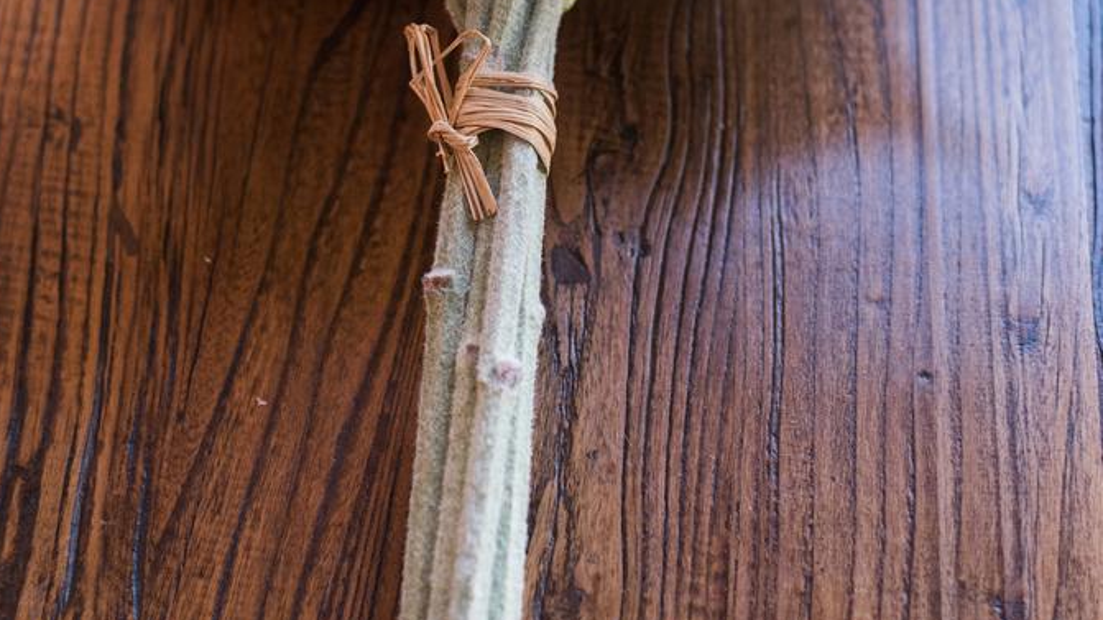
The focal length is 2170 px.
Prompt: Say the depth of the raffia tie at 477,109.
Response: 54.0 cm

